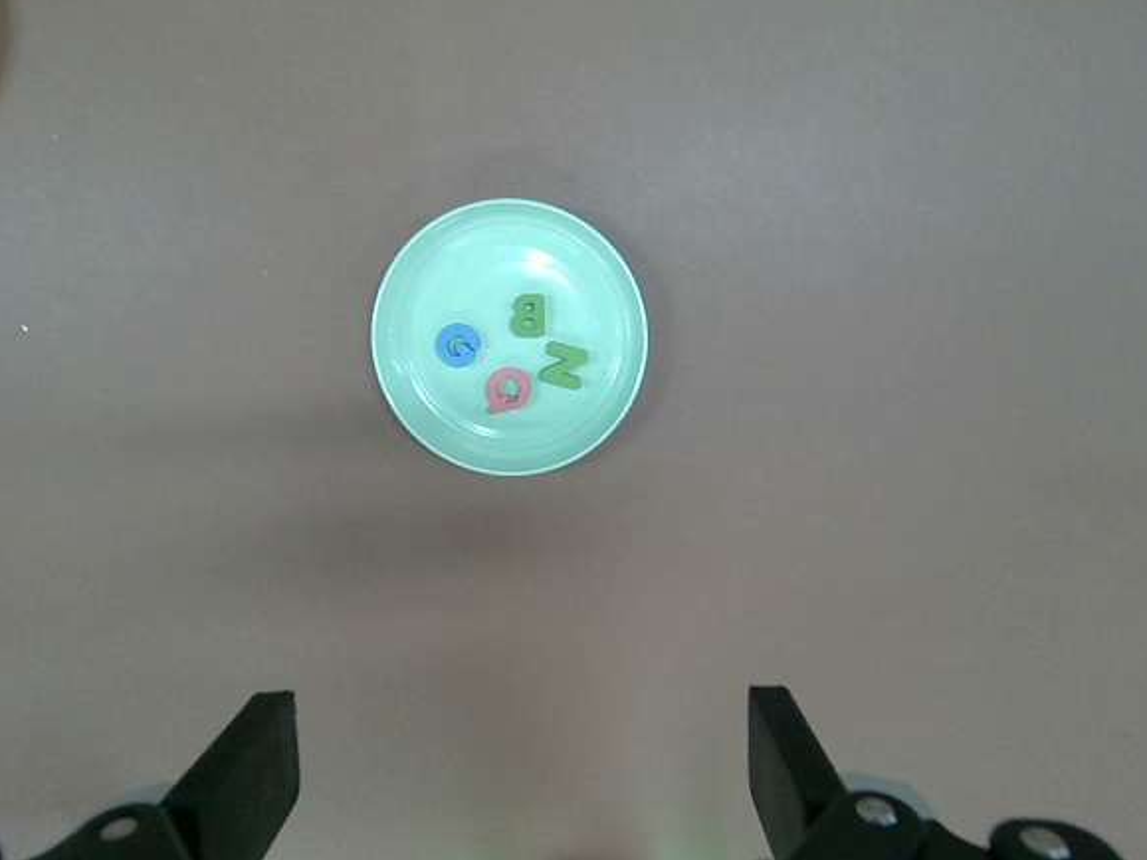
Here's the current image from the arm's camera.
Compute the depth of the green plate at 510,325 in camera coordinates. Roughly 56.9 cm from the viewpoint.
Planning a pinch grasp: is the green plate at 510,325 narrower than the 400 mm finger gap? Yes
